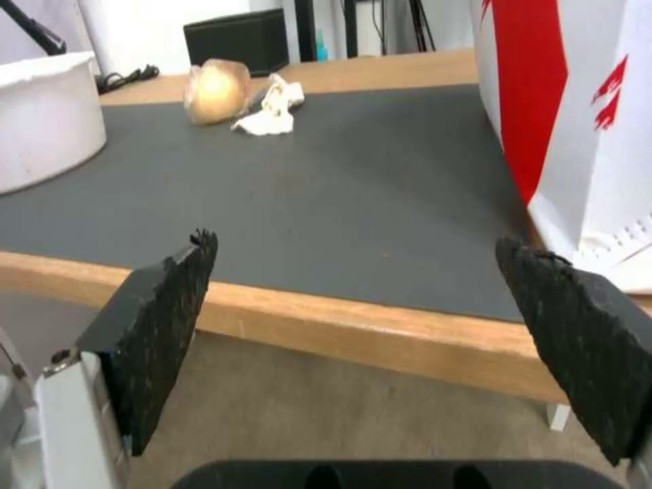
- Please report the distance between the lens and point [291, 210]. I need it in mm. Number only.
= 278
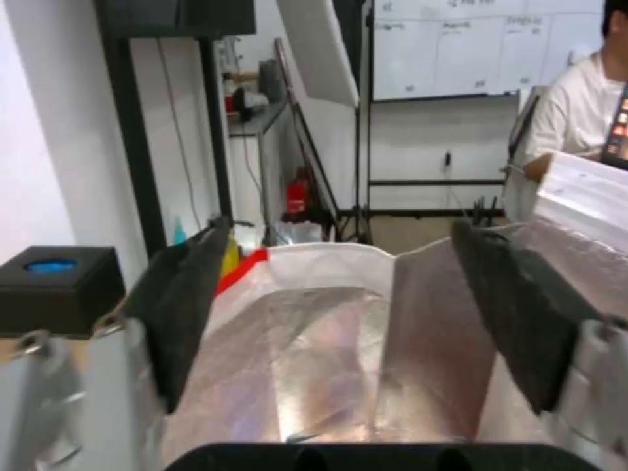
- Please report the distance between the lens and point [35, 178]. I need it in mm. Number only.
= 645
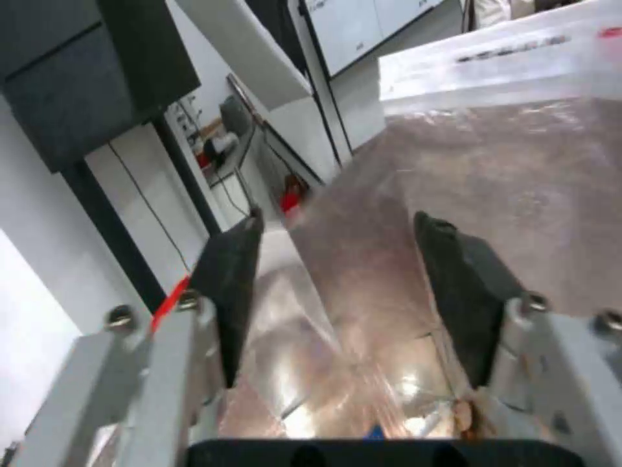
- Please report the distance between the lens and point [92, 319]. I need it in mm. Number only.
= 781
